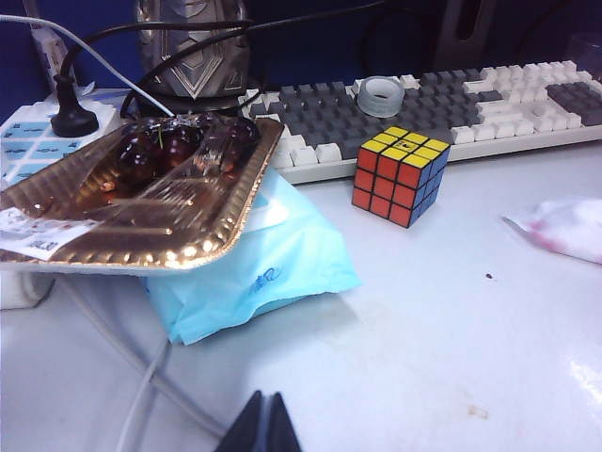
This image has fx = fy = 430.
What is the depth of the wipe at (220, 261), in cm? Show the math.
Real size ≈ 11.1 cm
Edges: (147, 289), (327, 221)
Size in pixels = √((327 - 147)² + (289 - 221)²) = 192 px
Distance from the camera = focal length · real size / size in pixels = 430 · 11.1 / 192 = 24.9 cm
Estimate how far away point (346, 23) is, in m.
0.556
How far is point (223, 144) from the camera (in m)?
0.301
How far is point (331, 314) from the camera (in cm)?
27.6
